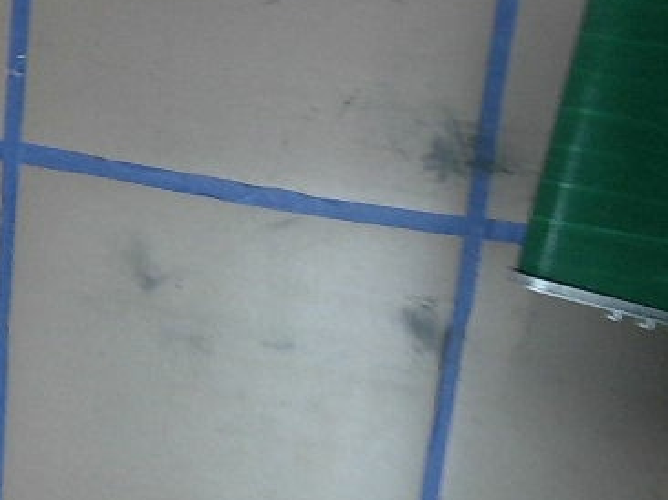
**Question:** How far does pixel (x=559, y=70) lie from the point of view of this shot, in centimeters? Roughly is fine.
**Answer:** About 41 centimeters

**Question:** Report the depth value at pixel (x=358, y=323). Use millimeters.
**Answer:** About 435 millimeters

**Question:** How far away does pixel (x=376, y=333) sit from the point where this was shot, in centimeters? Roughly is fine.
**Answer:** About 43 centimeters

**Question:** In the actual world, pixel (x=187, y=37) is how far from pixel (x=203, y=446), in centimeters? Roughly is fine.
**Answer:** About 21 centimeters

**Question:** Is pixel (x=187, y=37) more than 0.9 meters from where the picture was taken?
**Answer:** No

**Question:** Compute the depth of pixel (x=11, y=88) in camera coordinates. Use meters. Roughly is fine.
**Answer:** About 0.45 meters

